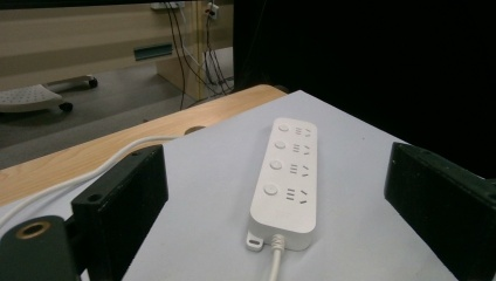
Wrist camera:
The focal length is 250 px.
> Measured side to side, is the power strip @ (283, 210) larger than 200 mm?
A. No
B. Yes
A.
> Distance of the round button @ (269, 187) from the lens?
A. 1154 mm
B. 279 mm
C. 568 mm
B.
> So how far away from us is the power strip @ (283, 210) in this picture?
A. 259 mm
B. 171 mm
A.
